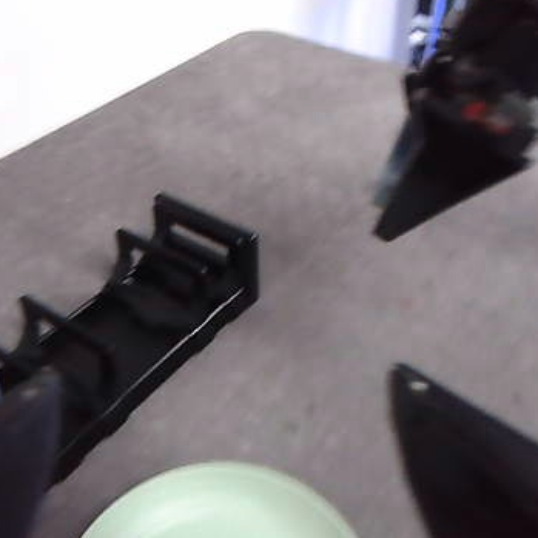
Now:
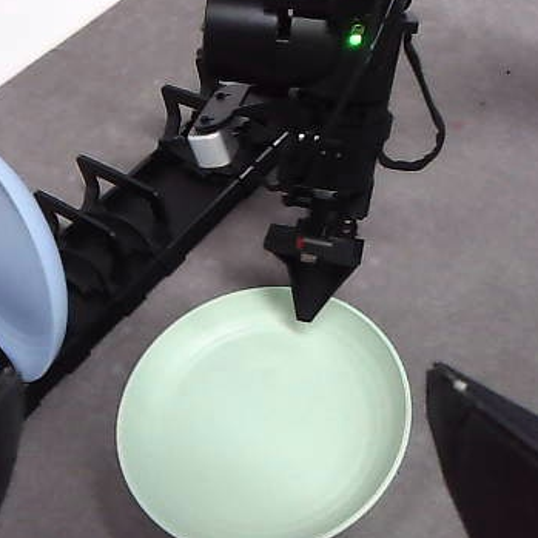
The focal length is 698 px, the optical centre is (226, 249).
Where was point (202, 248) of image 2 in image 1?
[149, 407]
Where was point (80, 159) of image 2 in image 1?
[24, 300]
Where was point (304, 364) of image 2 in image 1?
out of view
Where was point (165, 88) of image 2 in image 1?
[119, 232]
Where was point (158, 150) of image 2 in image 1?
[103, 292]
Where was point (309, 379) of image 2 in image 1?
out of view
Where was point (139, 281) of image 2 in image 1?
[78, 442]
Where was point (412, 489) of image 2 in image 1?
out of view
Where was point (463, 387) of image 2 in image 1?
on the gripper
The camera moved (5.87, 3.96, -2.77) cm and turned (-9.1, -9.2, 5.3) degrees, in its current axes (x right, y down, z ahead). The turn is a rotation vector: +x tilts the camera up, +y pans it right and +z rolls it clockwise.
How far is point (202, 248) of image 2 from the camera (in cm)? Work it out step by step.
In image 1: (149, 407)
Lens distortion: small
With the camera's turn undone = (149, 407) rotated by (9.1, 9.2, -5.3) degrees = (271, 294)
Disparity in x = 271 - 202 = 69 px
Pixels from centre = 271 - 226 = 45 px
Depth = (focal length * move right - pixels from centre * move ahead) / disparity = (698 * 5.87 - 45 * (-2.77)) / 69 = (4097.26 - (-124.65)) / 69 = 4221.91 / 69 = 61.2 cm
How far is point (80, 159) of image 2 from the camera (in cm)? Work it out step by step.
In image 1: (24, 300)
Lens distortion: small
With the camera's turn undone = (24, 300) rotated by (9.1, 9.2, -5.3) degrees = (141, 202)
Disparity in x = 141 - 80 = 61 px
Pixels from centre = 141 - 226 = -85 px
Depth = (focal length * move right - pixels from centre * move ahead) / disparity = (698 * 5.87 - (-85) * (-2.77)) / 61 = (4097.26 - 235.45) / 61 = 3861.81 / 61 = 63.3 cm
